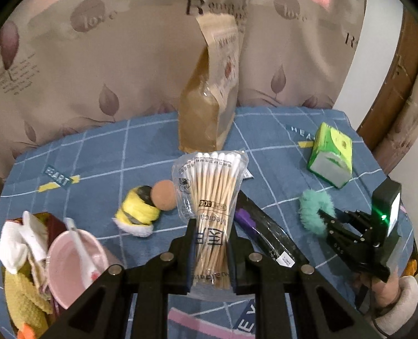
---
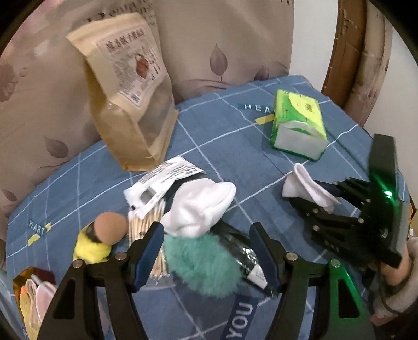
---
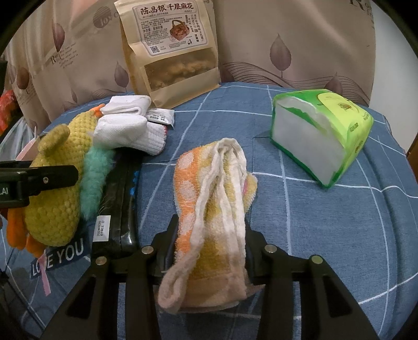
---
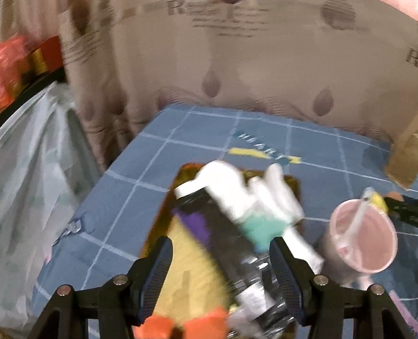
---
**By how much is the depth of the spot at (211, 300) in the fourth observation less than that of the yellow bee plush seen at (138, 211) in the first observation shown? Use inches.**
2.3 inches

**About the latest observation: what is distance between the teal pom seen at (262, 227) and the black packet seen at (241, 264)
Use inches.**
2.2 inches

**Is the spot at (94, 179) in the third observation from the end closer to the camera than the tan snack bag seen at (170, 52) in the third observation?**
no

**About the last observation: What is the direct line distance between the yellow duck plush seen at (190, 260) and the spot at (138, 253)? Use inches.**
4.8 inches

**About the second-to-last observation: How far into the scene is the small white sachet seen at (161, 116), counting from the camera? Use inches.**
8.7 inches

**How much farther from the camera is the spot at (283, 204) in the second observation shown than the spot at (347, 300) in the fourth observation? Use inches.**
5.9 inches

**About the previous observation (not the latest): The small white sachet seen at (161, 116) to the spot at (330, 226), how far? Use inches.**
10.0 inches

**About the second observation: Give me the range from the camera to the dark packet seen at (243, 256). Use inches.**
6.3 inches

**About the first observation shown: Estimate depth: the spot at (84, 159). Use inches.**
12.1 inches

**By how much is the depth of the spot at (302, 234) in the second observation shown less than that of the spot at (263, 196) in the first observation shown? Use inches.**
3.9 inches

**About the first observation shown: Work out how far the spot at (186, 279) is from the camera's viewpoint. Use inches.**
2.5 inches

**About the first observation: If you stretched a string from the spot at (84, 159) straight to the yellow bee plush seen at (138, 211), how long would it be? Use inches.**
8.7 inches

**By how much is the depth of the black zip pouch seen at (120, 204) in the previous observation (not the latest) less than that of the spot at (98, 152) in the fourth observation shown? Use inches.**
19.7 inches

